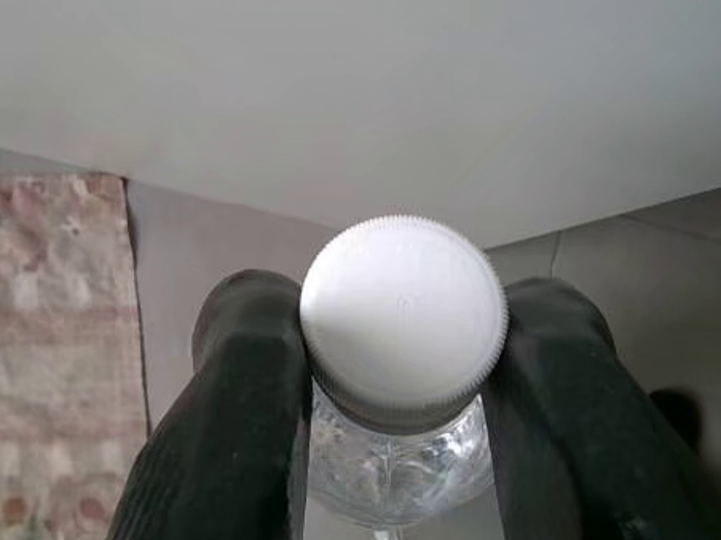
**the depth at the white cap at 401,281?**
81 millimeters.

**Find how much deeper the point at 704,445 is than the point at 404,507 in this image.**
530 millimeters.

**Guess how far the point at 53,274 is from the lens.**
634 millimeters.

